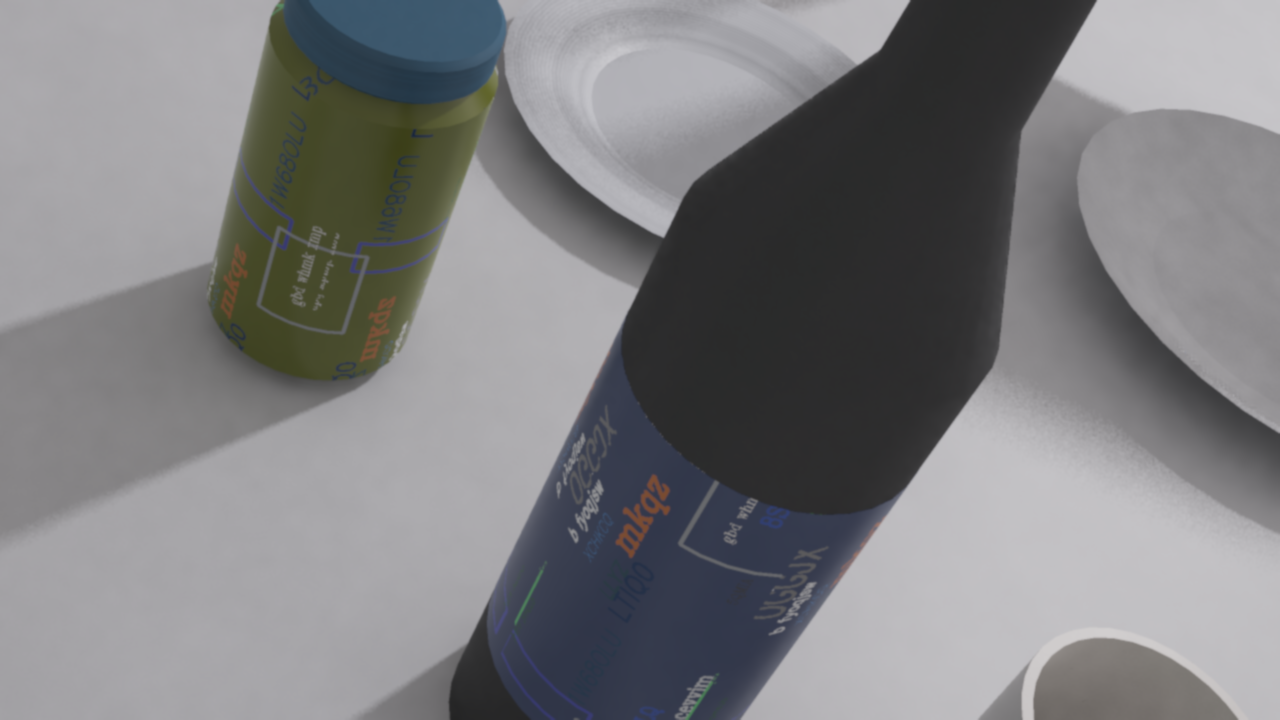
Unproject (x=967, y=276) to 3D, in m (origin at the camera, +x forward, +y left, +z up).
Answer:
(0.338, -0.065, 0.017)

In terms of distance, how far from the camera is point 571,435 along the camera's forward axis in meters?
0.411

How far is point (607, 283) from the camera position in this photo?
628 millimetres

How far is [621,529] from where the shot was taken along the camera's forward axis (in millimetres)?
389

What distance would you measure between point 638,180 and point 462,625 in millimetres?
225

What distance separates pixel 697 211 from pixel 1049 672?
17.1cm

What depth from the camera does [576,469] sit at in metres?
0.401

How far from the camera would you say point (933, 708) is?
21.37 inches

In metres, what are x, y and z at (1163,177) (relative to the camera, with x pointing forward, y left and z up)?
(0.795, -0.244, 0.085)

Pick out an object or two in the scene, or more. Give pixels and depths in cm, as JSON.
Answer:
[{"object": "jar", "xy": [350, 177], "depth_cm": 48.0}]

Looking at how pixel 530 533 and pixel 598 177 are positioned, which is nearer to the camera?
pixel 530 533

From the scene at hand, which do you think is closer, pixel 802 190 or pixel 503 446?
pixel 802 190

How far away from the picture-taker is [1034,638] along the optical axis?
22.80 inches

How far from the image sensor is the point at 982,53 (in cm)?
31.0

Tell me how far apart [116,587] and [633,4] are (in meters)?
0.373

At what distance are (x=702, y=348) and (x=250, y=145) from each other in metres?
0.202

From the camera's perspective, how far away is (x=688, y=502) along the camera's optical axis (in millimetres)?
372

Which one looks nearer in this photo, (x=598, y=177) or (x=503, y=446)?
(x=503, y=446)
